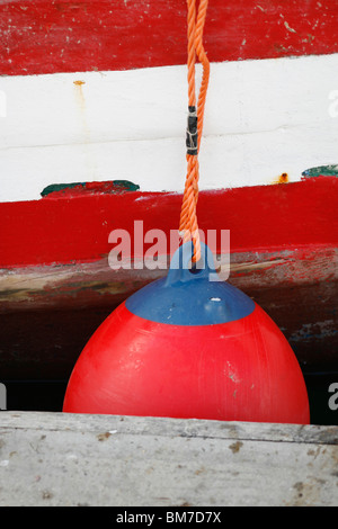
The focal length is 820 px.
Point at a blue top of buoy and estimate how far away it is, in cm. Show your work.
Position in the image: (190, 294)
Endpoints: (129, 297), (254, 302)
Size in pixels = √((254 − 129)² + (302 − 297)²) = 125 px
Physical size ≈ 20.0 cm
Depth = focal length × physical size / size in pixels = 820 × 20.0 / 125 = 131.2 cm
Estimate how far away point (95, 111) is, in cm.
139.2
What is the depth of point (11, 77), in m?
1.375
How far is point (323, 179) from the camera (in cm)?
144.8
